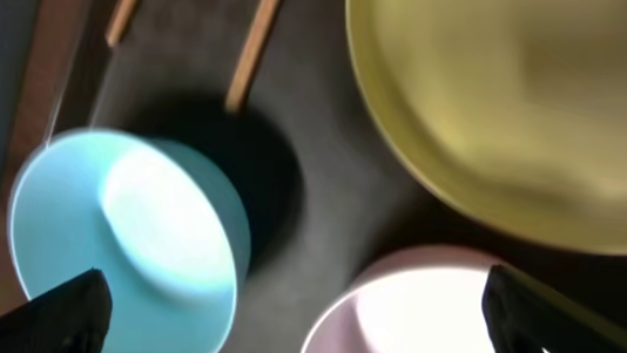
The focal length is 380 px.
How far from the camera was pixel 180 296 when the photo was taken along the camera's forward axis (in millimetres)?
213

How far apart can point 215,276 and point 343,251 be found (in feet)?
0.233

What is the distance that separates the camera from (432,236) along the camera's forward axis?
182 millimetres

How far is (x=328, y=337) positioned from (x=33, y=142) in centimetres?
20.8

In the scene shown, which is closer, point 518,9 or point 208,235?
point 518,9

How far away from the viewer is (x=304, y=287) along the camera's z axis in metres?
0.202

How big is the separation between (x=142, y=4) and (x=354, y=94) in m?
0.119

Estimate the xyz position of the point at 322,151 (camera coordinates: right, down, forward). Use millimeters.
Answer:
(4, -12, 184)

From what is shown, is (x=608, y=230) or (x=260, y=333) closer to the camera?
(x=608, y=230)

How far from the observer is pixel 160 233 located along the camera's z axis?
21.1cm

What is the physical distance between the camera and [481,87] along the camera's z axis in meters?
0.162

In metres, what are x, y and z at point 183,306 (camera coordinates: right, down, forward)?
(-0.072, 0.072, 0.209)

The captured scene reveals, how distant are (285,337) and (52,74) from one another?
0.201 metres

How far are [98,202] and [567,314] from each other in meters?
0.218

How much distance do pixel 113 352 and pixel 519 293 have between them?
19.1 centimetres

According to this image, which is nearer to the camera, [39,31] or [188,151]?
[188,151]

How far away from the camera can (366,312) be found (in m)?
0.195

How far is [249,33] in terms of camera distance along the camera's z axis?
17.8 cm

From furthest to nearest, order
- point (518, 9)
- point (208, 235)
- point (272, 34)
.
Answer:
point (208, 235) → point (272, 34) → point (518, 9)

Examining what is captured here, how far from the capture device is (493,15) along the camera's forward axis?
0.155m

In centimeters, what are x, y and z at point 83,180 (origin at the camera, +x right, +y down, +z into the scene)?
(-12.1, 0.2, 19.3)

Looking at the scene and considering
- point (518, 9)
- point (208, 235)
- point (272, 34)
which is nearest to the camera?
point (518, 9)

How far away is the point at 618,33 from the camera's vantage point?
14.9 centimetres
